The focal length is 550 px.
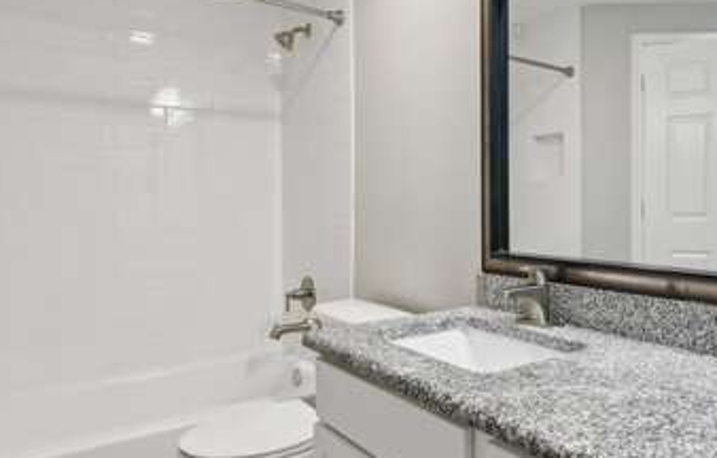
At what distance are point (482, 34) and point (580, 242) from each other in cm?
70

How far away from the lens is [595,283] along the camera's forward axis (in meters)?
1.27

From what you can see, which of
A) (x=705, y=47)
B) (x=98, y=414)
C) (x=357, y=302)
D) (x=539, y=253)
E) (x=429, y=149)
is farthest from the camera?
(x=98, y=414)

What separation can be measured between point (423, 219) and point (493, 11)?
737 millimetres

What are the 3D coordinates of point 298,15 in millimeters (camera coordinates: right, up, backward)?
(-270, 1077, -2853)

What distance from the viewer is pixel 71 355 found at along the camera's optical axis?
2722 mm

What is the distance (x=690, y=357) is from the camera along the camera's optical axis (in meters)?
0.98

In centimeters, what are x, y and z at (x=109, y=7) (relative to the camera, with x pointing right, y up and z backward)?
(-106, 100, -273)

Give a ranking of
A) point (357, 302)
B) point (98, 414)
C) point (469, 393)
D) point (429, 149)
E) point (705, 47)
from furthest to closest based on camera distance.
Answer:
point (98, 414), point (357, 302), point (429, 149), point (705, 47), point (469, 393)

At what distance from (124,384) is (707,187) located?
2532mm

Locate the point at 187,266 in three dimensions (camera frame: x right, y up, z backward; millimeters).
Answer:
(-773, -166, -2961)

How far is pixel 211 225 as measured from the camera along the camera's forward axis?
3005 mm

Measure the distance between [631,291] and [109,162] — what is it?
2.37 meters

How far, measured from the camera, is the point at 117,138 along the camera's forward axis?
9.16ft

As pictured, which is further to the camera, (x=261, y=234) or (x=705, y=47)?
(x=261, y=234)

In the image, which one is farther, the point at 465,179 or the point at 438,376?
the point at 465,179

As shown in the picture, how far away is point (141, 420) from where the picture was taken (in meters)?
2.73

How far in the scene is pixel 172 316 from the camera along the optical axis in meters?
2.92

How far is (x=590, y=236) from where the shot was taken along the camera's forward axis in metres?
1.32

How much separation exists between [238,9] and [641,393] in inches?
109

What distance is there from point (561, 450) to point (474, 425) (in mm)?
181

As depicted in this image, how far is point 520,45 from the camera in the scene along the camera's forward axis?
59.3 inches
